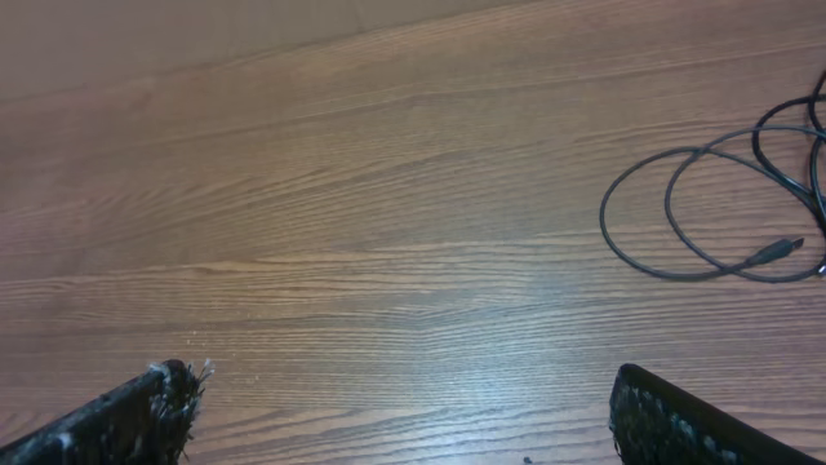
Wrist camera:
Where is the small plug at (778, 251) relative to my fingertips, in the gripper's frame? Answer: 0.327 metres right, 0.099 metres down, 0.258 metres forward
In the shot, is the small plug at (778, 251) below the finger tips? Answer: no
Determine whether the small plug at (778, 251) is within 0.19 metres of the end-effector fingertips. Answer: no
